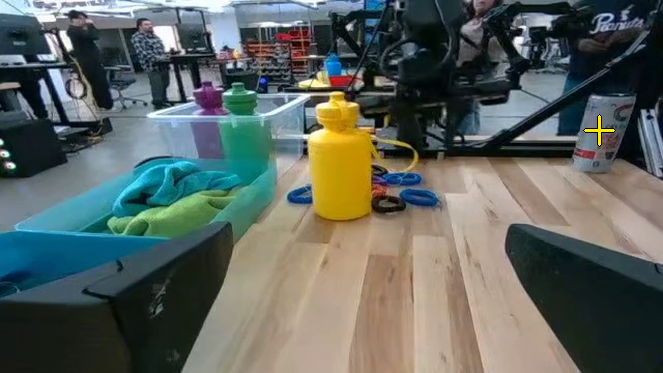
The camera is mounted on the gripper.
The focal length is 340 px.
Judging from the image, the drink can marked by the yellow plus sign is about 14.6 cm long.
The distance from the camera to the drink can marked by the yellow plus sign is 62.2 cm.
